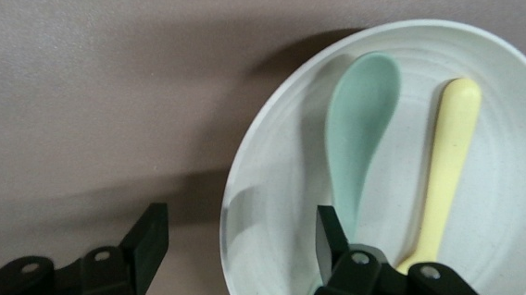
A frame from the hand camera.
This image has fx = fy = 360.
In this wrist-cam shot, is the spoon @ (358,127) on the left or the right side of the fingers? right
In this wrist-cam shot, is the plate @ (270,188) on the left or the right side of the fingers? right
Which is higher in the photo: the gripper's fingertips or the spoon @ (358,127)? the spoon @ (358,127)
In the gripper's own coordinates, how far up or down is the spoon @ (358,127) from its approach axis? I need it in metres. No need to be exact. up 0.05 metres
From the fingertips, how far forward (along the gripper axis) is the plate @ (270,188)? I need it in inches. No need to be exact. roughly 1 inch
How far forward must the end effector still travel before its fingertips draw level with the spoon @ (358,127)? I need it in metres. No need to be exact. roughly 0.02 metres
